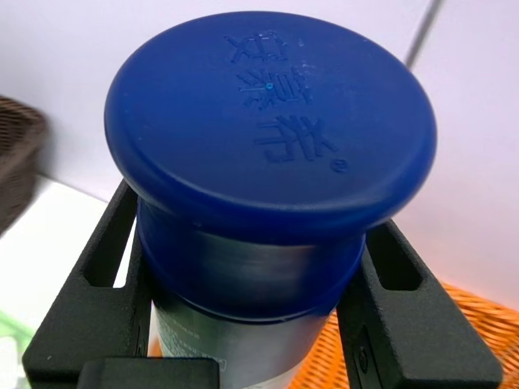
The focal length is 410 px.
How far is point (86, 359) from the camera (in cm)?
6.4
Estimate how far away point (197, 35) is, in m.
0.08
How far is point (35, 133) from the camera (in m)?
0.41
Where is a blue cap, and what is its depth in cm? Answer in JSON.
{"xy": [271, 128], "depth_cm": 6.2}
